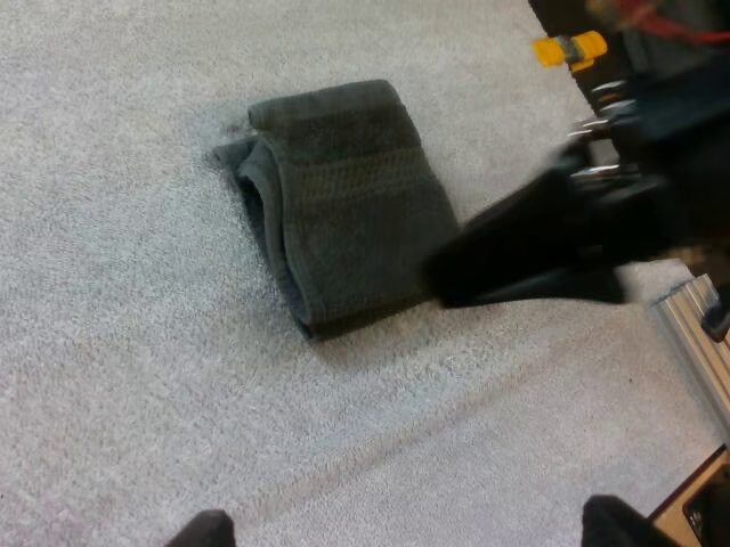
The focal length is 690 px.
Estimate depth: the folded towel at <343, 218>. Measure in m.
0.375 m
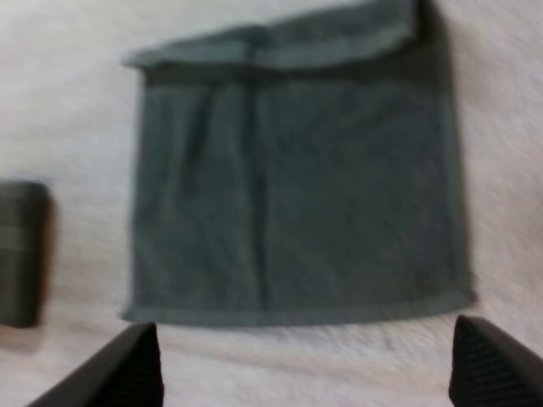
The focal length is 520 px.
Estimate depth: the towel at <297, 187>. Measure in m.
0.365 m
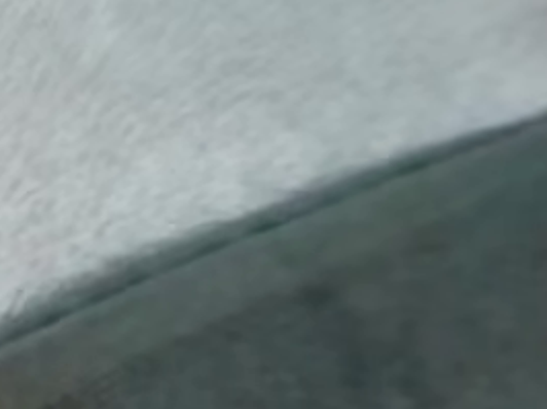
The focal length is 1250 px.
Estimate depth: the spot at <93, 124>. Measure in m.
0.242 m
